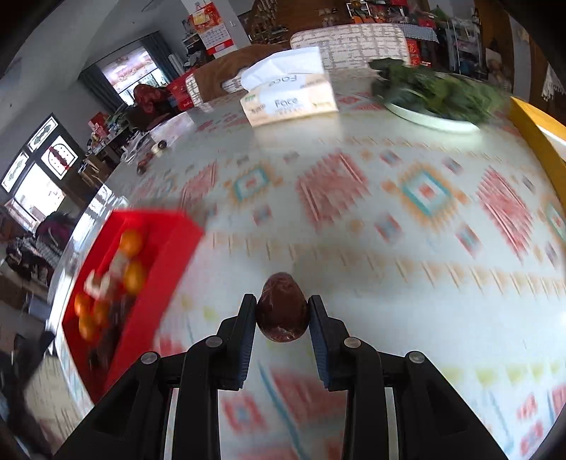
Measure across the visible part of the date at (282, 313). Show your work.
Real size ~ 3.5 cm
Edge pixels: (265, 282), (296, 339)
Size in pixels = sqrt((296 - 265)**2 + (339 - 282)**2) = 65 px
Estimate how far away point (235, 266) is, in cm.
18.6
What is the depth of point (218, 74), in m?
0.66
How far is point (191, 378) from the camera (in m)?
0.06
